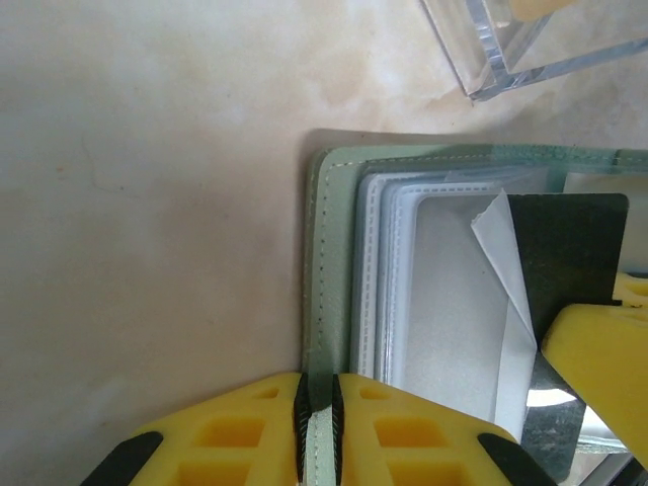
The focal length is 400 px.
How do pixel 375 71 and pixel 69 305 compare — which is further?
pixel 375 71

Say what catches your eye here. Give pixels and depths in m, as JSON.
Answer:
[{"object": "card holder", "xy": [334, 263], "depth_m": 0.085}]

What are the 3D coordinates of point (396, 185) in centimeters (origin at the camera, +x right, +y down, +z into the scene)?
(1.7, -1.3, 8.4)

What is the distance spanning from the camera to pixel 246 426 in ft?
0.230

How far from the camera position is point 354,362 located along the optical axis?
0.298 feet

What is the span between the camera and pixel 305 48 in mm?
72

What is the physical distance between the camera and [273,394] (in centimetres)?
7.9

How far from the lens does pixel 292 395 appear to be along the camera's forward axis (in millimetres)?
77

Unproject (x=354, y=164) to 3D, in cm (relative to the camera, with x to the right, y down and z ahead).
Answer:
(0.8, -1.7, 8.2)

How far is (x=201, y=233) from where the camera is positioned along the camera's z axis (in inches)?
2.76

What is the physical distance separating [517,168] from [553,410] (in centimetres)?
7.2

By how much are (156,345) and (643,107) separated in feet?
0.664

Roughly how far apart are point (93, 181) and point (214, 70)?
26 mm

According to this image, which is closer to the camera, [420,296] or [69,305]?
[69,305]

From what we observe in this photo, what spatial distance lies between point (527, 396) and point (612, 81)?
11.5 centimetres

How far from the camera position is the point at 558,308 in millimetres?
104

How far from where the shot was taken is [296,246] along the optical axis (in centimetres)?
8.2
